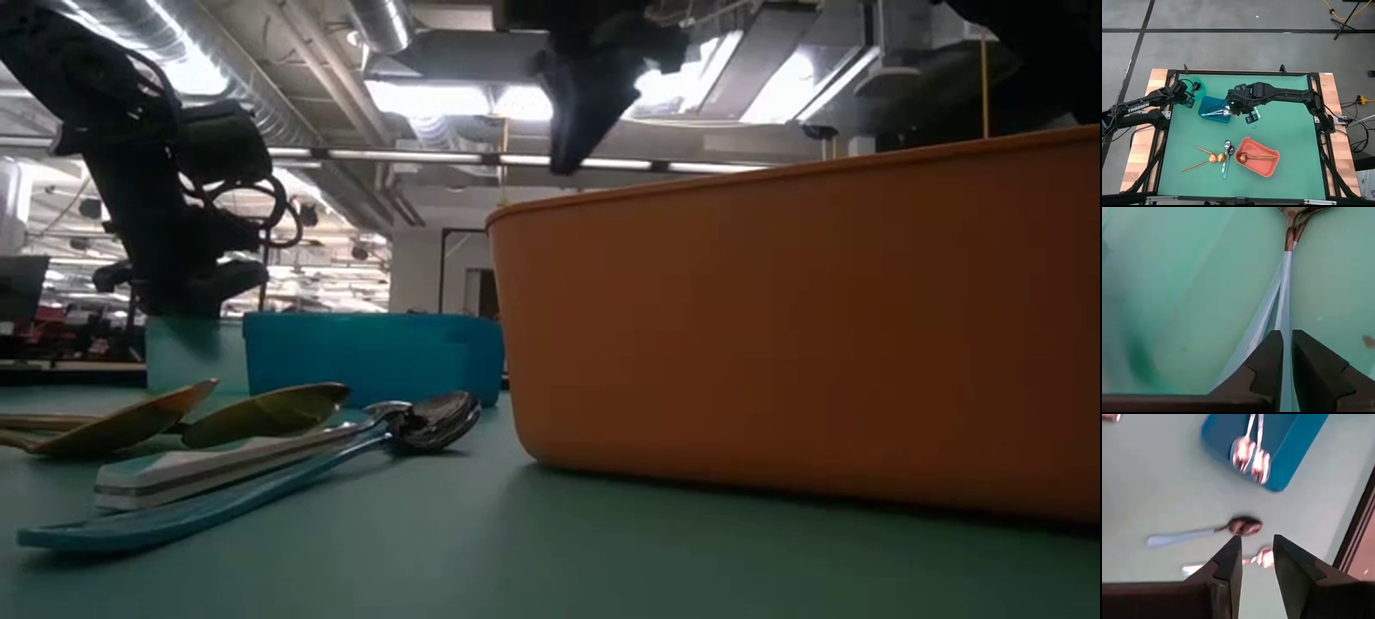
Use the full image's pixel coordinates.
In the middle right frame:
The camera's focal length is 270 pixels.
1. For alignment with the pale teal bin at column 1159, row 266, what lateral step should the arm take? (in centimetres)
left 6.7 centimetres
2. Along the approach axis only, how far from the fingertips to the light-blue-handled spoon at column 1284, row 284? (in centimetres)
3.9 centimetres
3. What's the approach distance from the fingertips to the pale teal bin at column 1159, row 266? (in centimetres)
5.0 centimetres
